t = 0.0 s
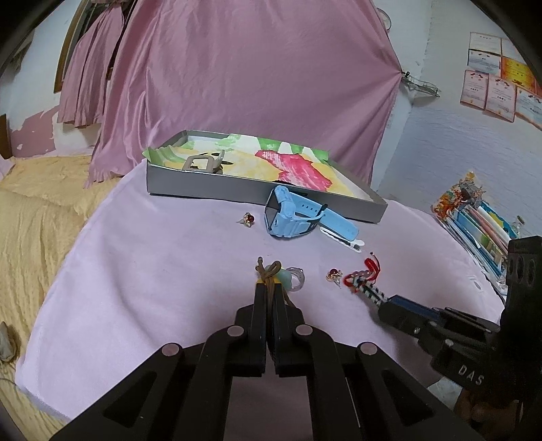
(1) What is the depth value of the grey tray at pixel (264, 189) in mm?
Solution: 235
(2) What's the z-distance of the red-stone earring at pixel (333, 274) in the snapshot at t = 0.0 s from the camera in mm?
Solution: 183
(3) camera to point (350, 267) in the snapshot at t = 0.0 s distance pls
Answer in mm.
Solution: 206
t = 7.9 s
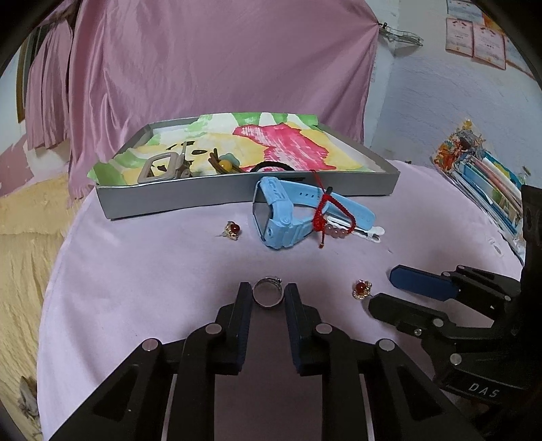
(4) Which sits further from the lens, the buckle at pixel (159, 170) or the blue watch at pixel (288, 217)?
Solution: buckle
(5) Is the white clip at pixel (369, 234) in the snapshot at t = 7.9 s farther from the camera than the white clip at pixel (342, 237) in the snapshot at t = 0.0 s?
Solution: Nope.
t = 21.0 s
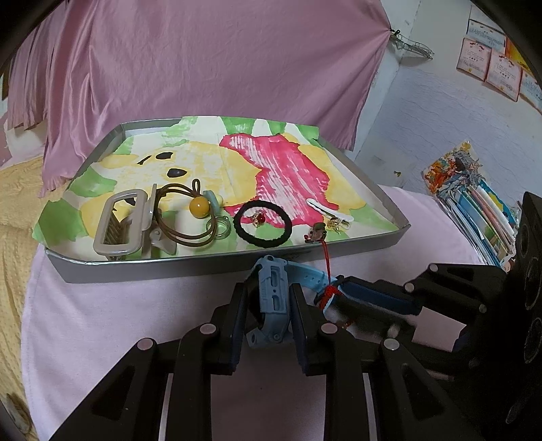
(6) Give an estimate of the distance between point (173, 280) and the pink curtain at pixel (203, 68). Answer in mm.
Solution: 861
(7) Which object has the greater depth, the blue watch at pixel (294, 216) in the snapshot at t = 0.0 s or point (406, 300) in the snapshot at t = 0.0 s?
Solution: blue watch at pixel (294, 216) in the snapshot at t = 0.0 s
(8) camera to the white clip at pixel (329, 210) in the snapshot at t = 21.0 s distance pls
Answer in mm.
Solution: 223
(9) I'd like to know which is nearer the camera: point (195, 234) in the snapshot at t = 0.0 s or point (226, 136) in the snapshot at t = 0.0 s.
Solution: point (195, 234) in the snapshot at t = 0.0 s
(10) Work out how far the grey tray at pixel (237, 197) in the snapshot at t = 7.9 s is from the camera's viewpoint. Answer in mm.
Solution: 184
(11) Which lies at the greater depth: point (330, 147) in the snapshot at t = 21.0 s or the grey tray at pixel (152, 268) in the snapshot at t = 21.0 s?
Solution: point (330, 147) in the snapshot at t = 21.0 s
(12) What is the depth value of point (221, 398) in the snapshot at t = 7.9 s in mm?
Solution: 80
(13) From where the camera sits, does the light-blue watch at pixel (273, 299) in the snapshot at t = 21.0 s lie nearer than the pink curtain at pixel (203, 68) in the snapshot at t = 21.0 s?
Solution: Yep.
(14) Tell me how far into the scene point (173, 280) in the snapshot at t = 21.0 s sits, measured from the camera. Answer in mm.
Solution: 134
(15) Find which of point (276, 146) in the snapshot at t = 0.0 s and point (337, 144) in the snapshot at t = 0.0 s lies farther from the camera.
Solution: point (337, 144) in the snapshot at t = 0.0 s
